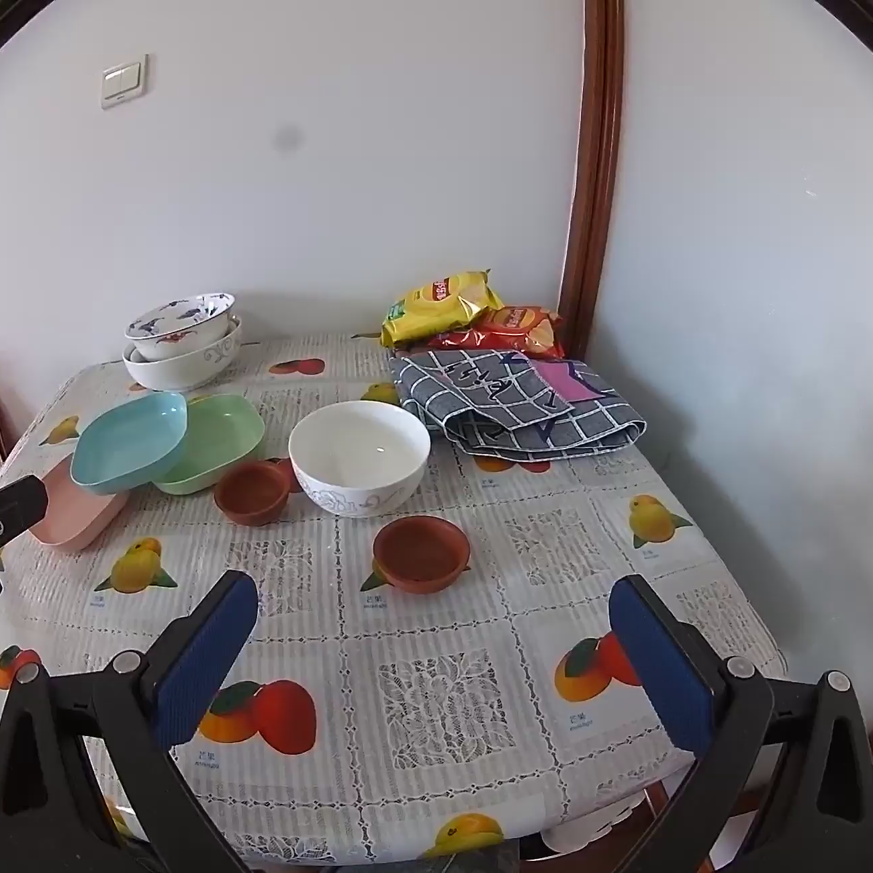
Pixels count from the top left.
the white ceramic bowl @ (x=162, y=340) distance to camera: 45.0 cm.
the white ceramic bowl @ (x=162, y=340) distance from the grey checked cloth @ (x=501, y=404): 45.0 cm.
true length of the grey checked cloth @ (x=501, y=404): 27.2 cm.
